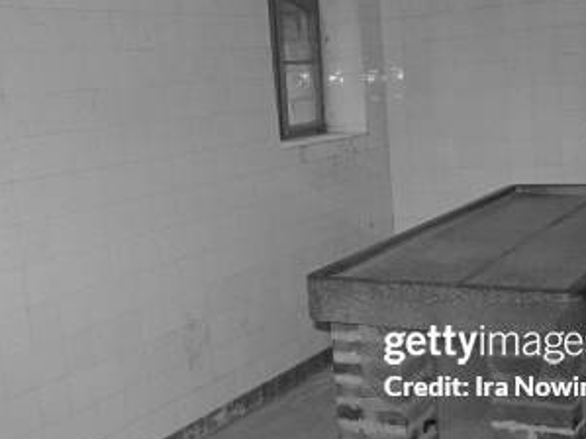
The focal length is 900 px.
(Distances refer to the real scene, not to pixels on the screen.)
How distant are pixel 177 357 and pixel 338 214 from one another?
1.77 m

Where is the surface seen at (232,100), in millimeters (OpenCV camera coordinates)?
(-346, -671, 5108)

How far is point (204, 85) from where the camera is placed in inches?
193

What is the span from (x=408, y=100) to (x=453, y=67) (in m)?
0.40

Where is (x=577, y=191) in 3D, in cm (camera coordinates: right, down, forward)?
(164, -16, 530)

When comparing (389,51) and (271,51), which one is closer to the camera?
(271,51)

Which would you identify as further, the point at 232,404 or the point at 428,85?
the point at 428,85

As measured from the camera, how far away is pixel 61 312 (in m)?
4.08

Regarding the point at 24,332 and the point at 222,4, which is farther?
the point at 222,4

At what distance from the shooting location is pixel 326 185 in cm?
595

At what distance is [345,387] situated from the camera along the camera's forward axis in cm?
361

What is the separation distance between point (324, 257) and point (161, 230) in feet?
5.21

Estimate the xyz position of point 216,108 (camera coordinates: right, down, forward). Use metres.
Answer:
(-0.42, -0.61, 4.99)

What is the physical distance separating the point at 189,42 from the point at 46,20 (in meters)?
0.99

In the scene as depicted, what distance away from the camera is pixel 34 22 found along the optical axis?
3897mm

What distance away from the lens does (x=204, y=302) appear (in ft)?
16.2

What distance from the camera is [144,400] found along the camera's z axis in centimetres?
455

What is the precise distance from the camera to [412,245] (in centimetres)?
404

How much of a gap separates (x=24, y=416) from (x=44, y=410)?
0.37 ft

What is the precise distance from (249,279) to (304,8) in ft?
6.74

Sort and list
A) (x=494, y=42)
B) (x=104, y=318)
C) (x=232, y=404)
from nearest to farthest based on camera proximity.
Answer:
1. (x=104, y=318)
2. (x=232, y=404)
3. (x=494, y=42)

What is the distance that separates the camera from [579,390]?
3.27 m

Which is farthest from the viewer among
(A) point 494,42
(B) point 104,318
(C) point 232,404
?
(A) point 494,42
